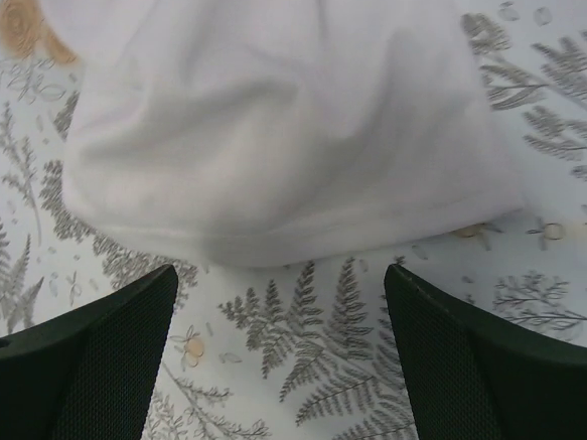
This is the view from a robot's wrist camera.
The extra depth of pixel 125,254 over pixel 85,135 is 2.2 inches.
